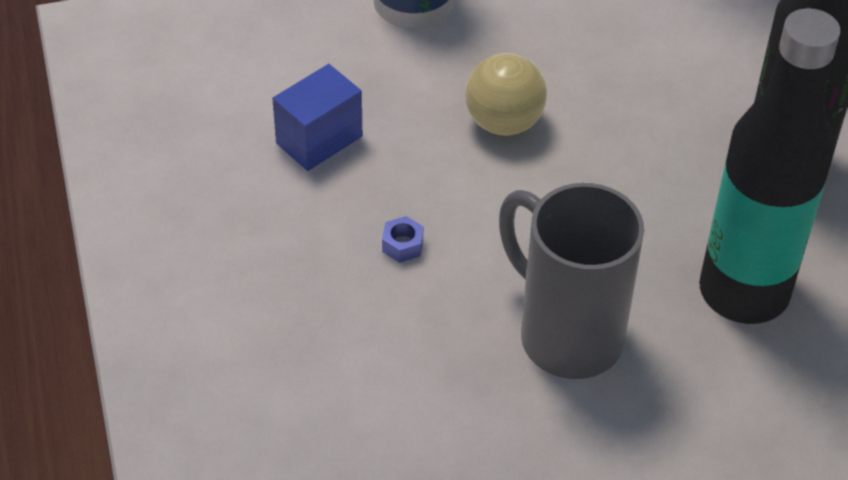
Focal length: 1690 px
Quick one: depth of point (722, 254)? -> 1051 millimetres.
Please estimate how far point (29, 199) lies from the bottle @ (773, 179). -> Just about 1502 millimetres.
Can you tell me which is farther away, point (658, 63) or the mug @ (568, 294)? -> Point (658, 63), by depth.
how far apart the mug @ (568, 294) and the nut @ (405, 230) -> Close to 167 millimetres.
